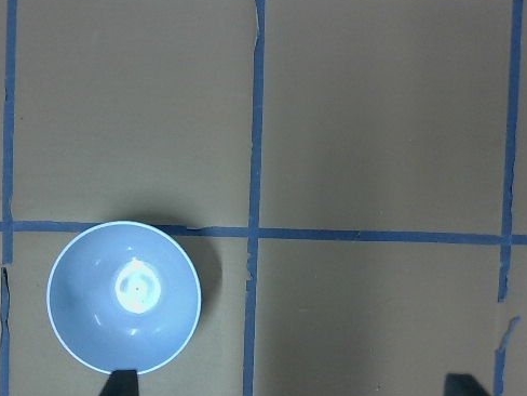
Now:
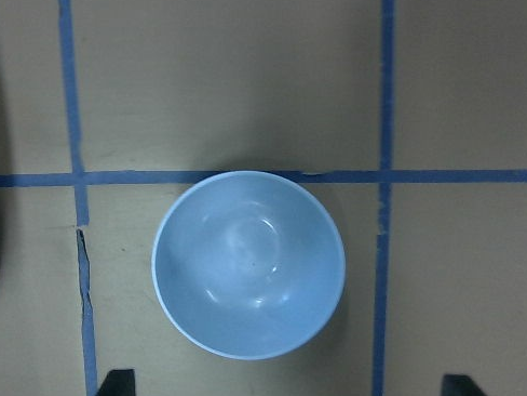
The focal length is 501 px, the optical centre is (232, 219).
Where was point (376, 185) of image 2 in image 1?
[246, 239]
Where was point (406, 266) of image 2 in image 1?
[270, 309]
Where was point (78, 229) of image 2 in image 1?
[3, 267]
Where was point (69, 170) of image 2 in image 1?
[0, 219]
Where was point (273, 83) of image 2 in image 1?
[163, 157]
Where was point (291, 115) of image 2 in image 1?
[176, 181]
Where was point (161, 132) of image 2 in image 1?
[74, 191]
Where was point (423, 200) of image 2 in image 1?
[283, 254]
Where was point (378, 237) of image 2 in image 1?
[247, 282]
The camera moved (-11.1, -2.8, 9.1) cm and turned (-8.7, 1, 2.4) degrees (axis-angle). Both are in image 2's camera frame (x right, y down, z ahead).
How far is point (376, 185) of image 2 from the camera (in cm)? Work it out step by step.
Match in image 1: (246, 239)
Lens distortion: small
With the camera's turn undone = (246, 239) rotated by (8.7, -1, -2.4) degrees = (237, 162)
Shift in x = 237 − 376 = -139 px
Pixels from centre = 237 − 232 = 5 px
Depth = (focal length × move right − pixels from centre × move ahead) / shift = (501 × (-11.1) − 5 × 9.1) / (-139) = (-5561.1 − 45.5) / (-139) = -5606.6 / (-139) = 40.3 cm
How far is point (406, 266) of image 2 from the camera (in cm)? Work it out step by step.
Match in image 1: (270, 309)
Lens distortion: small
With the camera's turn undone = (270, 309) rotated by (8.7, -1, -2.4) degrees = (263, 230)
Shift in x = 263 − 406 = -143 px
Pixels from centre = 263 − 232 = 31 px
Depth = (focal length × move right − pixels from centre × move ahead) / shift = (501 × (-11.1) − 31 × 9.1) / (-143) = (-5561.1 − 282.1) / (-143) = -5843.2 / (-143) = 40.9 cm
